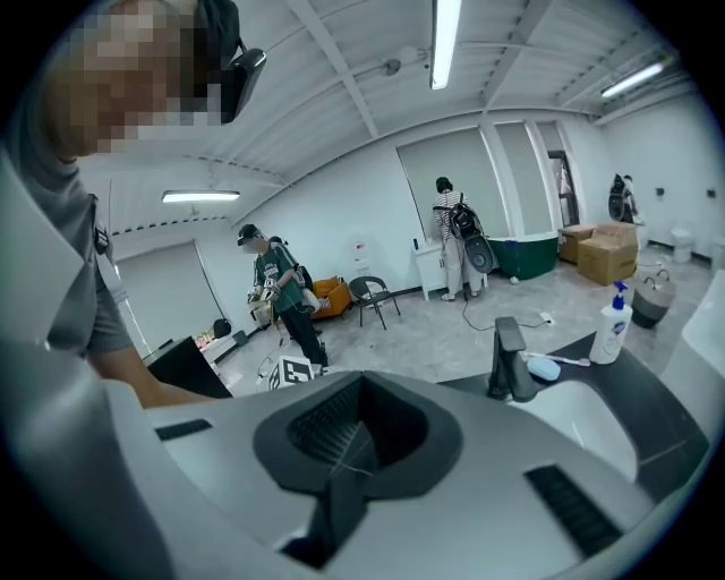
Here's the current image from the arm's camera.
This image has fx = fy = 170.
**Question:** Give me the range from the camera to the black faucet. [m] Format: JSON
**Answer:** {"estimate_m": 0.24}

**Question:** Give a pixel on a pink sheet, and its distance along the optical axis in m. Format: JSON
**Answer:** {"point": null, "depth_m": null}

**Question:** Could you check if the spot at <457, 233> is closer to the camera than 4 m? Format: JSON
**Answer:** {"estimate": true}

